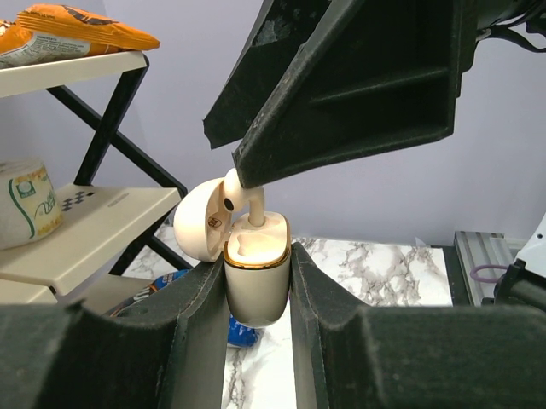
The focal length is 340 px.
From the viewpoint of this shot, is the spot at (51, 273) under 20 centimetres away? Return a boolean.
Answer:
False
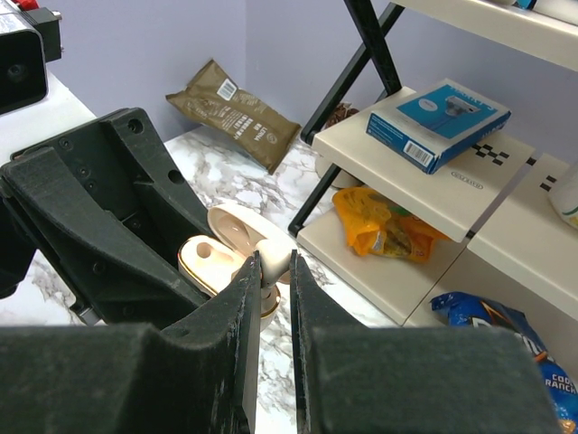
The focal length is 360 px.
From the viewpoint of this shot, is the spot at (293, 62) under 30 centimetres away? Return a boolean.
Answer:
False
